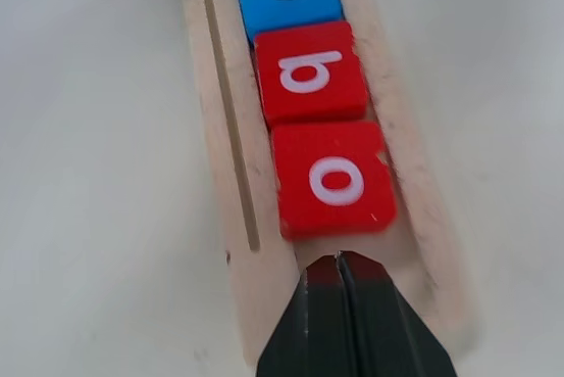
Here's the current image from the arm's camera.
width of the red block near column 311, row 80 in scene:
0.029 m
